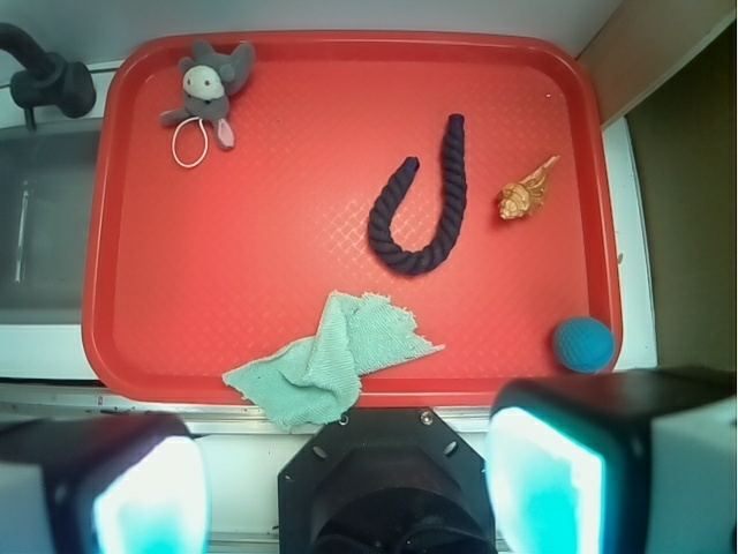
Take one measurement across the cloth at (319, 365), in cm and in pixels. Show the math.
Real size: about 13.1 cm
Opposite edges: (259, 406), (404, 309)
Size in pixels = sqrt((404 - 259)^2 + (406 - 309)^2) = 174 px
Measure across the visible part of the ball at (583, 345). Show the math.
Real size: about 4.3 cm
Opposite edges: (554, 345), (615, 345)
Size in pixels = 615 - 554 = 61 px
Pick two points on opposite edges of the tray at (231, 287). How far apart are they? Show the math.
Real size: about 41.9 cm
Opposite edges: (91, 219), (610, 219)
Size in pixels = 610 - 91 = 519 px
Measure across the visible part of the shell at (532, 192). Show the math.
Real size: about 2.4 cm
Opposite edges: (523, 178), (540, 204)
Size in pixels = sqrt((540 - 523)^2 + (204 - 178)^2) = 31 px
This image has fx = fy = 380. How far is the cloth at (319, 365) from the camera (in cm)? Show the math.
Depth = focal length * real size / size in pixels = 380 * 13.1 / 174 = 28.6 cm
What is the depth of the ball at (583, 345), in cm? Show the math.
Depth = focal length * real size / size in pixels = 380 * 4.3 / 61 = 26.8 cm
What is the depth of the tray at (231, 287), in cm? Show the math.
Depth = focal length * real size / size in pixels = 380 * 41.9 / 519 = 30.7 cm
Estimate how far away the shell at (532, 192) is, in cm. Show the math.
Depth = focal length * real size / size in pixels = 380 * 2.4 / 31 = 29.4 cm
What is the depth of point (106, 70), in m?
0.329
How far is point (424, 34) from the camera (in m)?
0.320
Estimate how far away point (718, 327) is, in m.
0.253
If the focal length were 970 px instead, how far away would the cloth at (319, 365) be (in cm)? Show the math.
Depth = focal length * real size / size in pixels = 970 * 13.1 / 174 = 73.0 cm
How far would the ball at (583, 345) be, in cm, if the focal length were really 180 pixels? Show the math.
Depth = focal length * real size / size in pixels = 180 * 4.3 / 61 = 12.7 cm
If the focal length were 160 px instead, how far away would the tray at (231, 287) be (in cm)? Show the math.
Depth = focal length * real size / size in pixels = 160 * 41.9 / 519 = 12.9 cm
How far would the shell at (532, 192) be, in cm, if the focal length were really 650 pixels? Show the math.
Depth = focal length * real size / size in pixels = 650 * 2.4 / 31 = 50.3 cm
